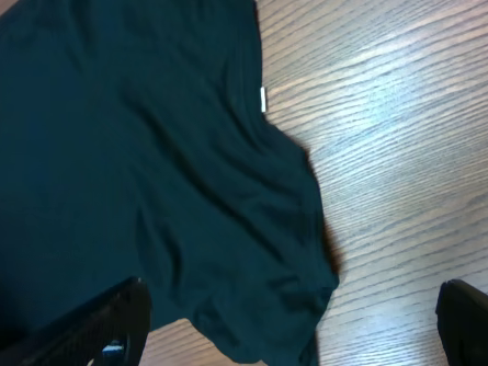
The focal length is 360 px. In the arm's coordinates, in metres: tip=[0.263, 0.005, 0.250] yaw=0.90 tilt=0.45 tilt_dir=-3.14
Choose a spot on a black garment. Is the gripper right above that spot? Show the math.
Black garment: at (124, 172)
Going straight down, the gripper lands at: (373, 183)
Gap right in the picture ~ -0.298 m
Gap up in the picture ~ 0.001 m
Picture right, in the arm's axes = (cos(yaw), sin(yaw)) = (cos(0.90), sin(0.90)) = (0.622, 0.783)
Picture up, in the arm's axes = (-sin(yaw), cos(yaw)) = (-0.783, 0.622)
Move = gap right * picture right + gap up * picture up = -0.298 * (0.622, 0.783) + 0.001 * (-0.783, 0.622) = (-0.186, -0.233) m
New position = tip + move = (0.263, 0.005) + (-0.186, -0.233) = (0.077, -0.228) m
Distance to move = sqrt((-0.186)**2 + (-0.233)**2) = 0.298 m
Lined up (within 0.02 m)? 0.298 >= 0.02, so no
